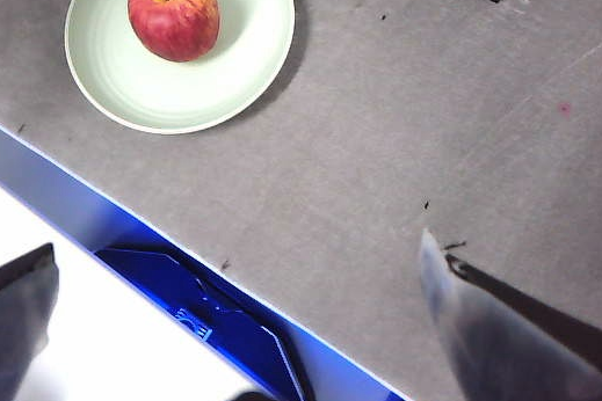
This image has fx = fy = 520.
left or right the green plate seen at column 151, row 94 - left
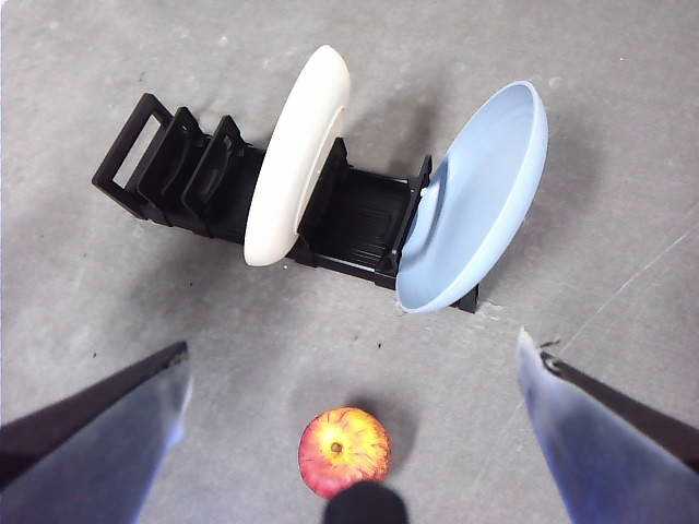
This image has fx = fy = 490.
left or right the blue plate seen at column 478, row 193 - right
